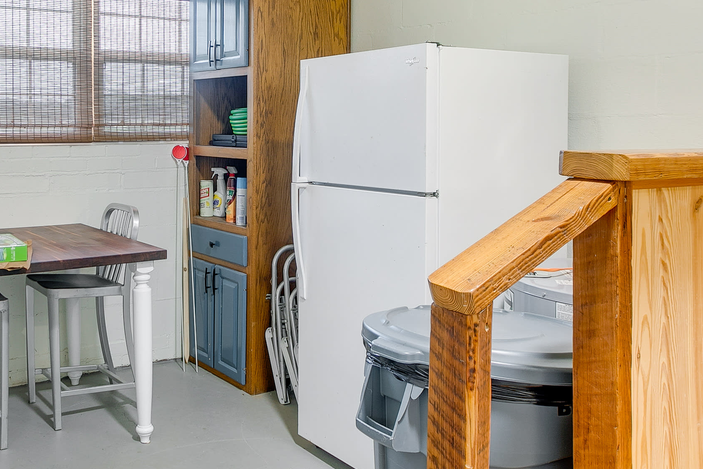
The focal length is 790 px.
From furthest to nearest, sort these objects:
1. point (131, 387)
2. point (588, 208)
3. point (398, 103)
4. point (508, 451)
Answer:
point (131, 387) → point (398, 103) → point (508, 451) → point (588, 208)

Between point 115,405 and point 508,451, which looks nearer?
point 508,451

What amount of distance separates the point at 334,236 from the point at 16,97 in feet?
5.89

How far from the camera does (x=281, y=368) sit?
3935 mm

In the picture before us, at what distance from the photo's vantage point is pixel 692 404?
50.7 inches

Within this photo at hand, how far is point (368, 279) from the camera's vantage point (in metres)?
3.03

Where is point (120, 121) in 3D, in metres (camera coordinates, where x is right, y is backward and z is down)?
(-1.23, -4.05, -0.60)

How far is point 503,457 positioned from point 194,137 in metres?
3.07

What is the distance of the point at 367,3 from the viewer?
4.02 meters

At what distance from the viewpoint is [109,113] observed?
401cm

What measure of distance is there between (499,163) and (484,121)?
0.55ft

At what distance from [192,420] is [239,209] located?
1.05 metres

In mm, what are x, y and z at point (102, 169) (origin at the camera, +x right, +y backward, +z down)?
(-1323, -4039, -341)

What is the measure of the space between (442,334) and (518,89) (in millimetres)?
2084

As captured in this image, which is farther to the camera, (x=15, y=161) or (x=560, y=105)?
(x=15, y=161)

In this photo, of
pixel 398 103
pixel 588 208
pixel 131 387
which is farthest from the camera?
pixel 131 387

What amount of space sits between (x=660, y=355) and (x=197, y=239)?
10.9ft

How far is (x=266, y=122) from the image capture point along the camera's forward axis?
12.6ft

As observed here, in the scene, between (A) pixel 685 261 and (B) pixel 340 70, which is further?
(B) pixel 340 70

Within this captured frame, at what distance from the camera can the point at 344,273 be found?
3135mm

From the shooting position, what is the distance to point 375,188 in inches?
118

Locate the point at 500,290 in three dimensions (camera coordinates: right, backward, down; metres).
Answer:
(0.18, -1.06, 0.07)

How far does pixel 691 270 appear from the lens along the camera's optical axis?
49.6 inches
